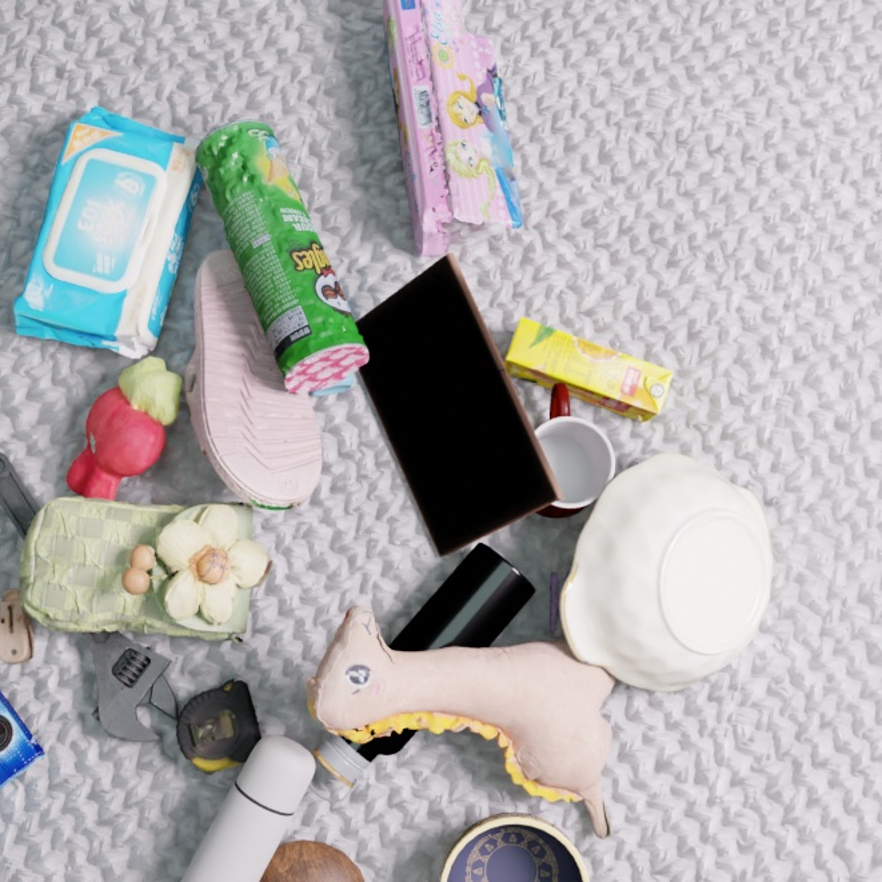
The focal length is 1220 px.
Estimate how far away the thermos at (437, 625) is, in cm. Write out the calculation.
Edge pixels: (510, 562), (330, 772)
Real span parallel to the image plane ≈ 21.8 cm
Span in the image = √((510 - 330)² + (772 - 562)²) = 277 px
Depth = focal length · real span / span in the image = 1220 · 21.8 / 277 = 96.0 cm
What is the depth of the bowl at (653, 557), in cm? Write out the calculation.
Edge pixels: (665, 453), (665, 690)
Real span parallel to the image plane ≈ 18.5 cm
Span in the image = 690 - 453 = 237 px
Depth = focal length · real span / span in the image = 1220 · 18.5 / 237 = 95.2 cm
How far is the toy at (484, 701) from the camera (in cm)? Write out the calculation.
Edge pixels: (328, 643), (608, 752)
Real span parallel to the image plane ≈ 22.5 cm
Span in the image = √((608 - 328)² + (752 - 643)²) = 300 px
Depth = focal length · real span / span in the image = 1220 · 22.5 / 300 = 91.5 cm
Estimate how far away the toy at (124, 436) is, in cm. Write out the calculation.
Edge pixels: (154, 357), (99, 499)
Real span parallel to the image plane ≈ 12.4 cm
Span in the image = √((154 - 99)² + (499 - 357)²) = 152 px
Depth = focal length · real span / span in the image = 1220 · 12.4 / 152 = 99.5 cm
